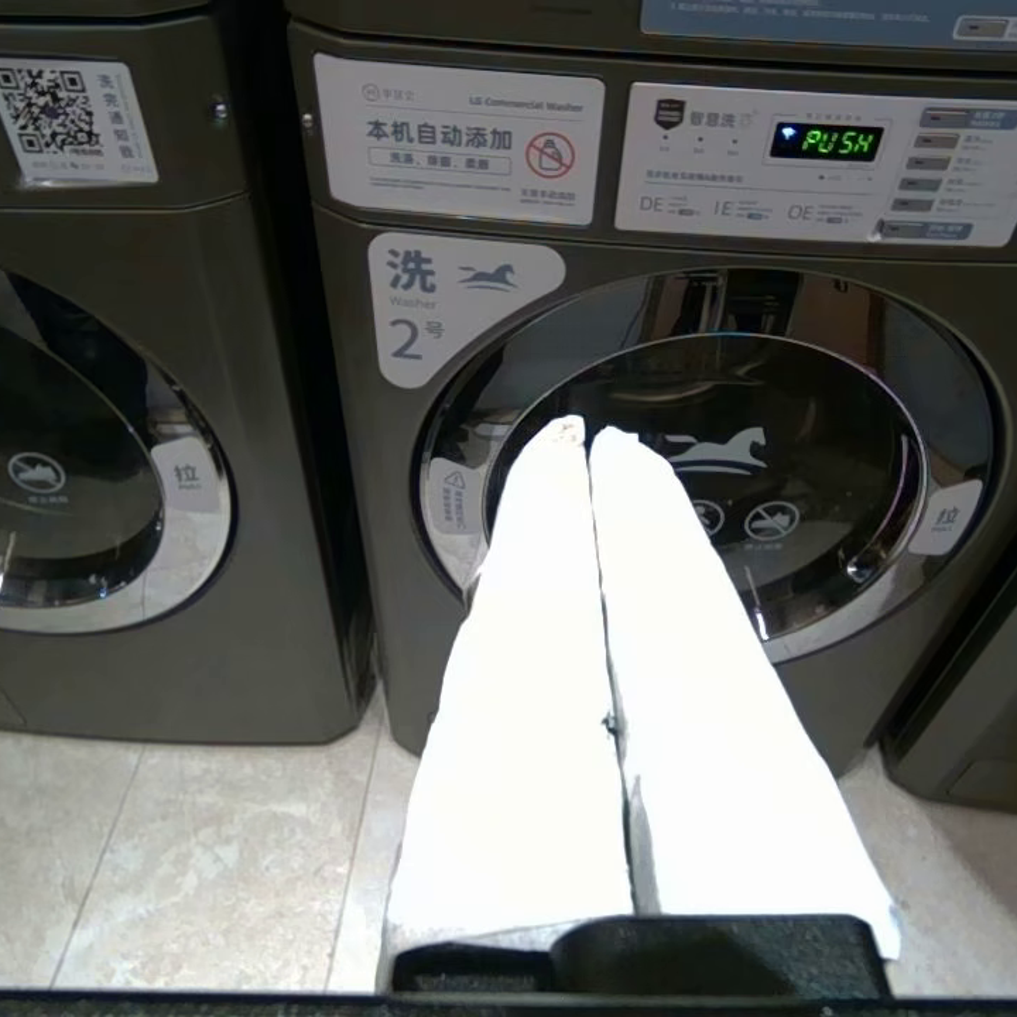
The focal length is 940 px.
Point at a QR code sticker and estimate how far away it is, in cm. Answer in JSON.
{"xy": [45, 96], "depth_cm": 62.4}
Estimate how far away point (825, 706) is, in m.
1.138
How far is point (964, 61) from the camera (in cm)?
55.8
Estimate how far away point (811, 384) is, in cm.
78.1
